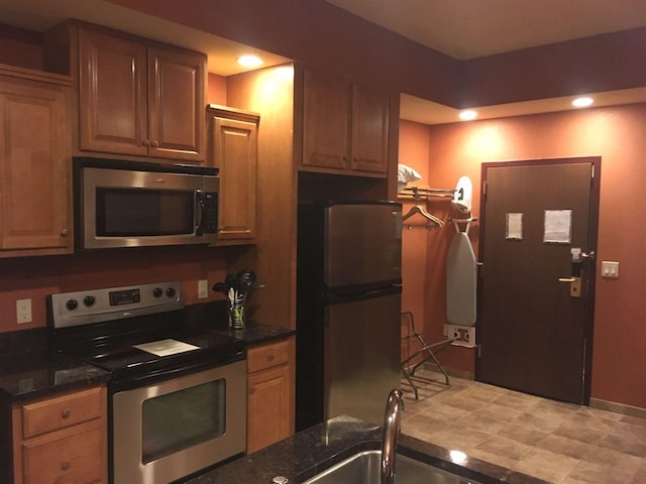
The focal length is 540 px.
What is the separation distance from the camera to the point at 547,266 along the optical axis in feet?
14.8

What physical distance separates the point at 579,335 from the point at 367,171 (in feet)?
7.41

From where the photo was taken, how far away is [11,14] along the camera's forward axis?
7.97ft

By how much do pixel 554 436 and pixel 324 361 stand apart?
1.82 m

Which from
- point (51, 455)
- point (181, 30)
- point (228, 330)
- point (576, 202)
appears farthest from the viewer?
point (576, 202)

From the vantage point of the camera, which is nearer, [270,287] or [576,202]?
[270,287]

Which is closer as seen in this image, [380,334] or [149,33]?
[149,33]

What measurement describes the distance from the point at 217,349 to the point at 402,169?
2328 millimetres

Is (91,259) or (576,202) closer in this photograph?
(91,259)

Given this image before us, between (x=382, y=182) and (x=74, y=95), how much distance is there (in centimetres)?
212

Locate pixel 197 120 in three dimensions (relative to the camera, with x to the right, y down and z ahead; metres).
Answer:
(-0.67, -0.65, 2.90)

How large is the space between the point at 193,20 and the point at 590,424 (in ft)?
12.5

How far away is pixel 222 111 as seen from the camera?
120 inches

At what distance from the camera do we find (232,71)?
10.9ft

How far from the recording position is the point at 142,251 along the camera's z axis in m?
3.04

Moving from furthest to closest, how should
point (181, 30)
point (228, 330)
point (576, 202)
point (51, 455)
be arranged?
point (576, 202) → point (228, 330) → point (181, 30) → point (51, 455)

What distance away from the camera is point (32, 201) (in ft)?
7.73

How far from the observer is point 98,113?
2.51 meters

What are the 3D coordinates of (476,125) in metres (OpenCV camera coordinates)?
(1.39, -1.05, 4.88)

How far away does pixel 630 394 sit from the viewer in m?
4.17

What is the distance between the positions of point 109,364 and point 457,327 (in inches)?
134

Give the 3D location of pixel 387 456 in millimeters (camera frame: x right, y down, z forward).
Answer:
(130, 435, 1098)

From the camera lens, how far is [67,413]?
214 cm
